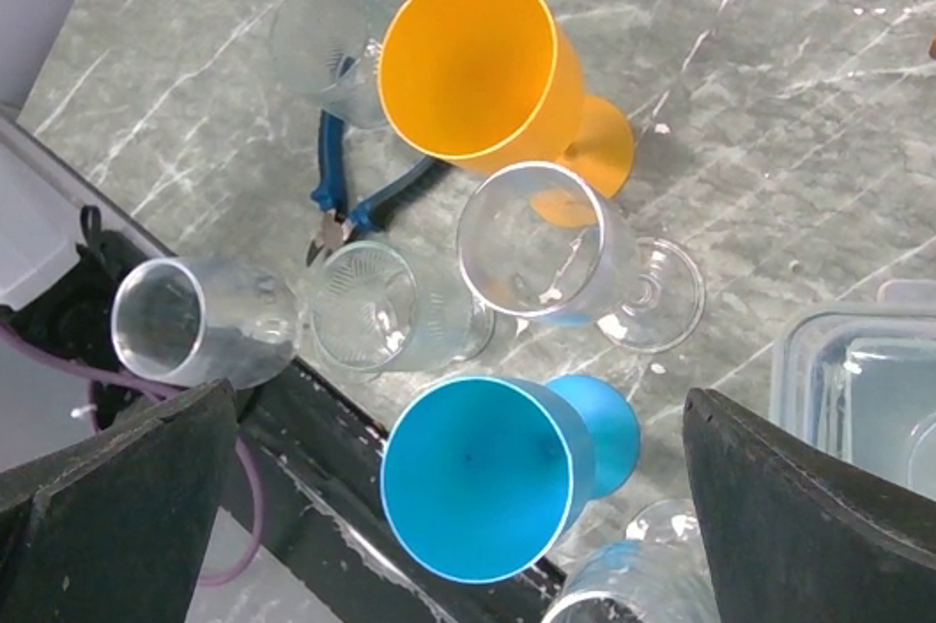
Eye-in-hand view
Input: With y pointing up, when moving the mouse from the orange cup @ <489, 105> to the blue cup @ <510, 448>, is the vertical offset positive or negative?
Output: negative
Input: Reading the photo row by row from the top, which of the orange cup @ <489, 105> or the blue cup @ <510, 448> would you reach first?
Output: the orange cup
